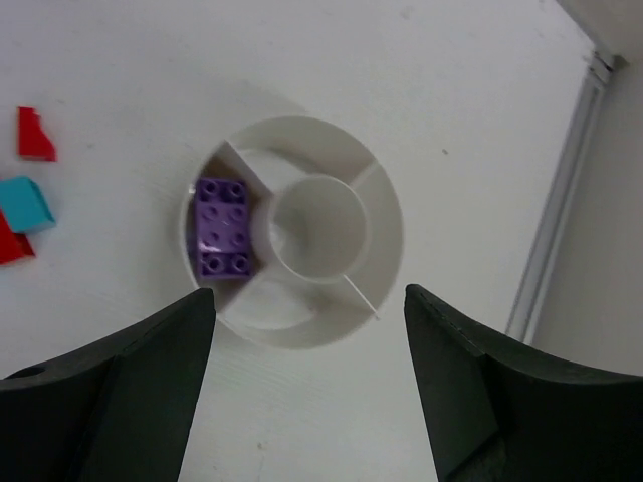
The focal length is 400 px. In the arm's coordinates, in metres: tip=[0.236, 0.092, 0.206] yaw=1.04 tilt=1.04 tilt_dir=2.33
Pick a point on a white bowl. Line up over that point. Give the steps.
White bowl: pixel (327, 268)
Where the gripper would land: (251, 292)
Error right in the picture ≈ 0.044 m
Error up in the picture ≈ 0.013 m
Picture right, in the arm's axes = (cos(yaw), sin(yaw)) = (cos(1.04), sin(1.04)) = (0.506, 0.862)
Picture up, in the arm's axes = (-sin(yaw), cos(yaw)) = (-0.862, 0.506)
Move = error right × picture right + error up × picture up = 0.044 × (0.506, 0.862) + 0.013 × (-0.862, 0.506) = (0.011, 0.045) m
New position = tip + move = (0.236, 0.092) + (0.011, 0.045) = (0.247, 0.137) m
Distance to move = √(0.011² + 0.045²) = 0.046 m
Lined up before moving (within 0.02 m)? 0.046 ≥ 0.02, so no
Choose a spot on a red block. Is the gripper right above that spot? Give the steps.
Red block: pixel (34, 145)
Where the gripper would land: (251, 292)
Error right in the picture ≈ -0.126 m
Error up in the picture ≈ 0.096 m
Picture right, in the arm's axes = (cos(yaw), sin(yaw)) = (cos(1.04), sin(1.04)) = (0.506, 0.862)
Picture up, in the arm's axes = (-sin(yaw), cos(yaw)) = (-0.862, 0.506)
Move = error right × picture right + error up × picture up = -0.126 × (0.506, 0.862) + 0.096 × (-0.862, 0.506) = (-0.147, -0.060) m
New position = tip + move = (0.236, 0.092) + (-0.147, -0.060) = (0.089, 0.032) m
Distance to move = √((-0.147)² + (-0.060)²) = 0.159 m
Lined up (within 0.02 m)? 0.159 ≥ 0.02, so no
